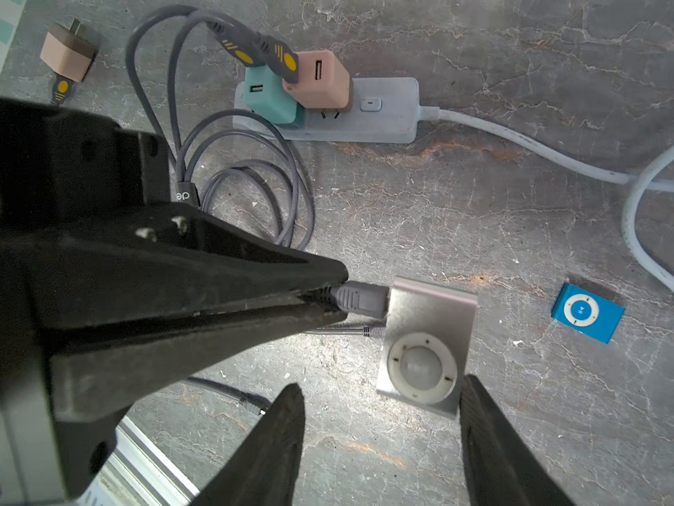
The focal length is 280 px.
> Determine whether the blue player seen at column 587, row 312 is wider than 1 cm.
Yes.
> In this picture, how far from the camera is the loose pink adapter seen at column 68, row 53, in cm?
Roughly 33.2 cm.
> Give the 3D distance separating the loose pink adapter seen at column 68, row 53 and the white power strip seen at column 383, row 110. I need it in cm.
Roughly 39.5 cm.
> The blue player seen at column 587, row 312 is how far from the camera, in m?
I'd estimate 0.210 m.
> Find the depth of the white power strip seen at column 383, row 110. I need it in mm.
The camera is 234 mm from the white power strip seen at column 383, row 110.
